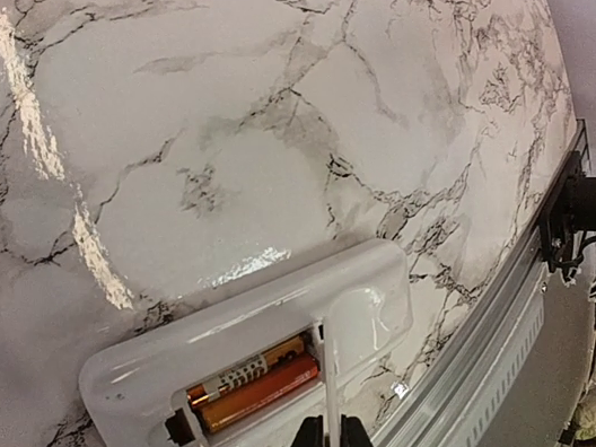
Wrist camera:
please estimate depth for the surface at (561,434)
I need it in millimeters. A rough figure will do.
496

What's the depth of the surface at (331,25) in this frame, in millimeters? A rough figure will do.
150

In terms of distance to the camera, which is greater: the surface at (395,332) or the surface at (70,193)?
surface at (395,332)

What's the camera depth reading for the surface at (193,150), in millimeters? A rough figure will do.
117

Let me know the depth of the surface at (300,26). I need it in millimeters. A rough figure will do.
140

